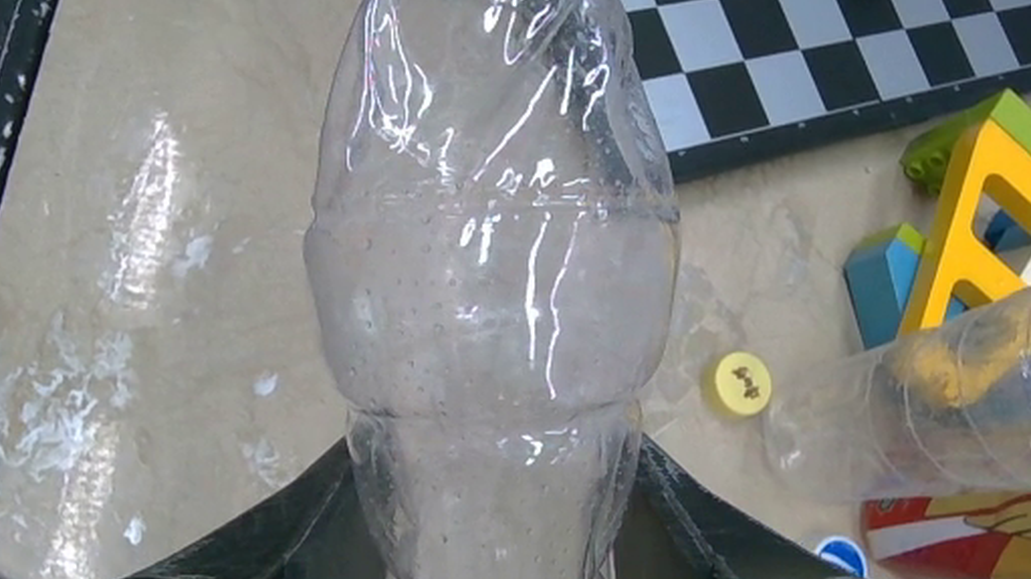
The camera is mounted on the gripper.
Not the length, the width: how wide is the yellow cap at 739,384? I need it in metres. About 0.03 m
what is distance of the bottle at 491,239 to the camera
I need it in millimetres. About 91 mm
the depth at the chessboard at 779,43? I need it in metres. About 0.39 m
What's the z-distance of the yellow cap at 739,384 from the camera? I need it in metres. About 0.36 m
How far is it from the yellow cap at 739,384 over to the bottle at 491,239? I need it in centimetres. About 29 cm
